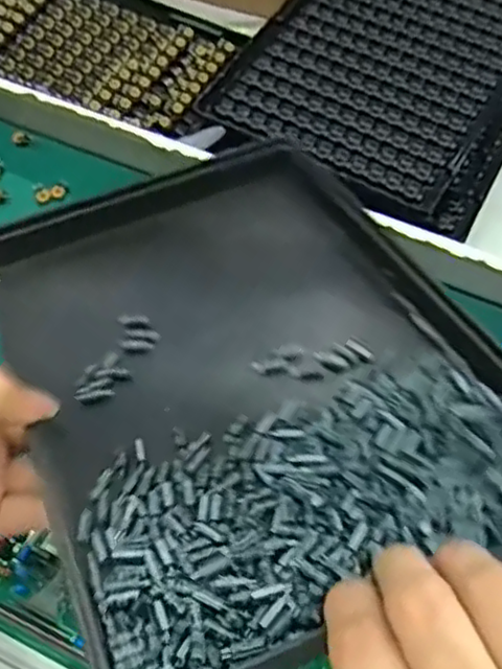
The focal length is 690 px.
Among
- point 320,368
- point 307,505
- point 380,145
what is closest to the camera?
point 307,505

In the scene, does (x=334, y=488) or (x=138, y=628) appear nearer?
(x=138, y=628)

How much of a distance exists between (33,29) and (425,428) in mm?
574

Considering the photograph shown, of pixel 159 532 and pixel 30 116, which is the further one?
pixel 30 116

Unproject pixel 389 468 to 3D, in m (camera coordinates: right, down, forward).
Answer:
(0.055, 0.053, 0.272)

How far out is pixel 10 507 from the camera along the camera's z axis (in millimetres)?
291

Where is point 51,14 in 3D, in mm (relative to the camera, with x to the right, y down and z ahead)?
(-189, -300, 683)

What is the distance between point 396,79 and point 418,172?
100mm

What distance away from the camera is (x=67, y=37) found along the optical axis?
67.3 cm

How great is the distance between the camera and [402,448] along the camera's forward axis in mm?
278

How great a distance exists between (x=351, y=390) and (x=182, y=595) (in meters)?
0.116

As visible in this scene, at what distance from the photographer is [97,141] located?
0.468m

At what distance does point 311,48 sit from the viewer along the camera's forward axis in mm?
641

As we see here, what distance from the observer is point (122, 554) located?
24.9 centimetres

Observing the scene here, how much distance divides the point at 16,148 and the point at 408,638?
44.9 centimetres

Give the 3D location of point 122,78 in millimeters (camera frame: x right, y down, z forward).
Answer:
(-115, -226, 643)

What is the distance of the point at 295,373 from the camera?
1.037 feet

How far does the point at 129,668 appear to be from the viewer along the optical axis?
217 mm

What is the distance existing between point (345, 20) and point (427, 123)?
138 millimetres

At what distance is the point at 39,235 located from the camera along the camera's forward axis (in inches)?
15.97

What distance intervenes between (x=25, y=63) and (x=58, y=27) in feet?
0.174

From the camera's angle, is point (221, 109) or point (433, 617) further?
point (221, 109)

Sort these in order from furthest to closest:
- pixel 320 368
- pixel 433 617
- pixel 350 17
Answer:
pixel 350 17 > pixel 320 368 > pixel 433 617
